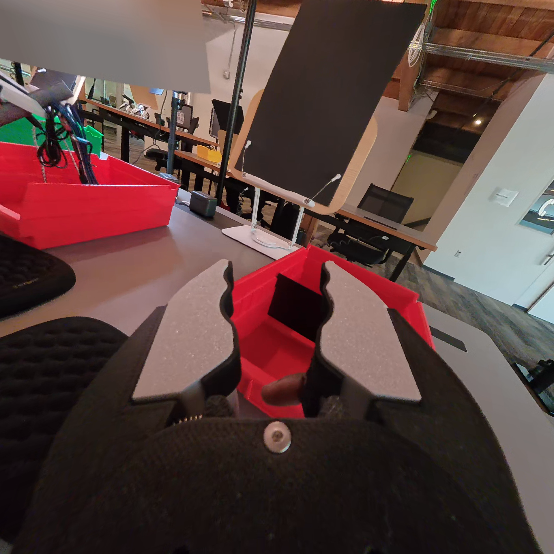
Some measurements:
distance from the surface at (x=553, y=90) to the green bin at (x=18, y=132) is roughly 211.1 inches
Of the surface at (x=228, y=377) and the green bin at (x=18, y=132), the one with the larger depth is the green bin at (x=18, y=132).
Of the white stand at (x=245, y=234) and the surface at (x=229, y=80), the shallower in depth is the white stand at (x=245, y=234).
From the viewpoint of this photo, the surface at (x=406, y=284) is 124.6 inches away.
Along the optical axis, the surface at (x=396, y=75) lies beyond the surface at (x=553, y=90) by 75.6 inches.
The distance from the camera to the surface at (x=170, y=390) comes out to 2.5 inches.
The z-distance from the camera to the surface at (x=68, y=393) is 7.2 inches.
